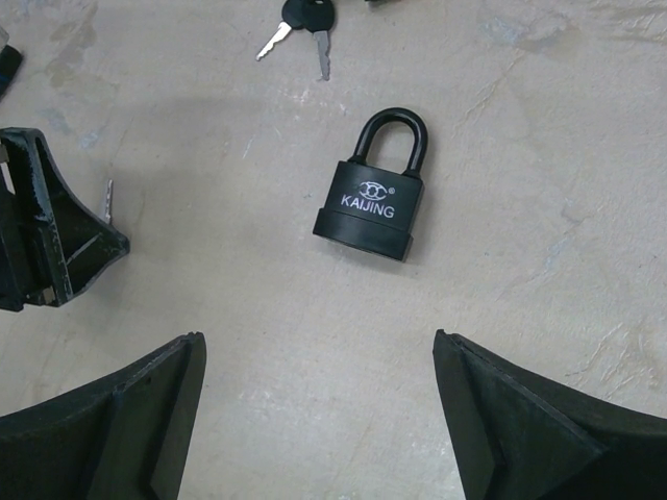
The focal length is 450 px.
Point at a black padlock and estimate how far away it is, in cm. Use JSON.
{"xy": [368, 213], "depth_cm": 25.9}
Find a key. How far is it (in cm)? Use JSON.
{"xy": [294, 23], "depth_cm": 30.2}
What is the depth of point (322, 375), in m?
0.29
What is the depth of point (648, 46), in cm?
24.3
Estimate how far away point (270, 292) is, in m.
0.30
